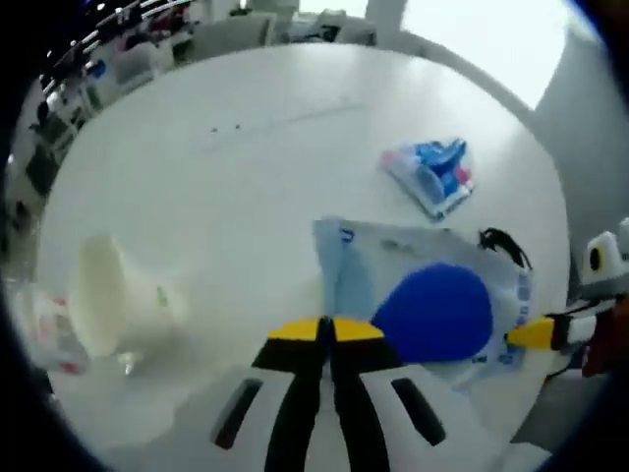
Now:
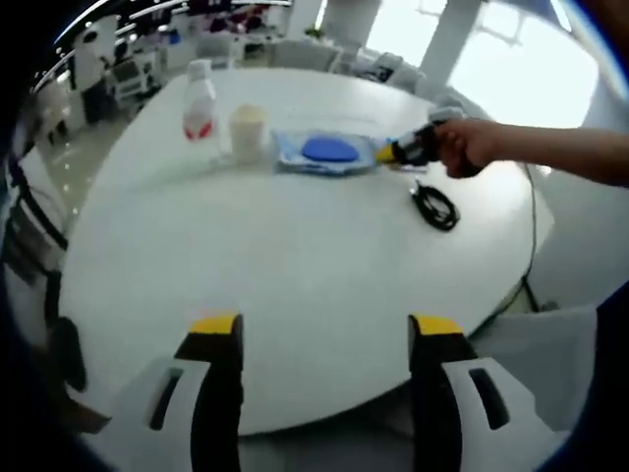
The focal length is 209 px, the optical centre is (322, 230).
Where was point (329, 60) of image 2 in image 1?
[263, 33]
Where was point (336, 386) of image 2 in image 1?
out of view
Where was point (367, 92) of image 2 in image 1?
[323, 60]
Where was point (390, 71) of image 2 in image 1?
[336, 28]
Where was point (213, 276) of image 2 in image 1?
out of view
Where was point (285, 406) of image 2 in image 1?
out of view
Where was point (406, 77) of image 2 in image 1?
[356, 30]
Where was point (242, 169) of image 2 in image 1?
[169, 360]
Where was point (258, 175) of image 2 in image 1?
[200, 370]
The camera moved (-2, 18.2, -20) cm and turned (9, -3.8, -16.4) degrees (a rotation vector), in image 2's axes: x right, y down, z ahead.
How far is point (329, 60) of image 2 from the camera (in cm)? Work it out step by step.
Same point in image 1: (263, 33)
Lens distortion: too large to triangulate
Estimated depth ≈ 109.4 cm
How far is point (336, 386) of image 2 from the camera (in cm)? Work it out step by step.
Same point in image 1: out of view, so can't triangulate
Estimated depth ≈ 16.8 cm
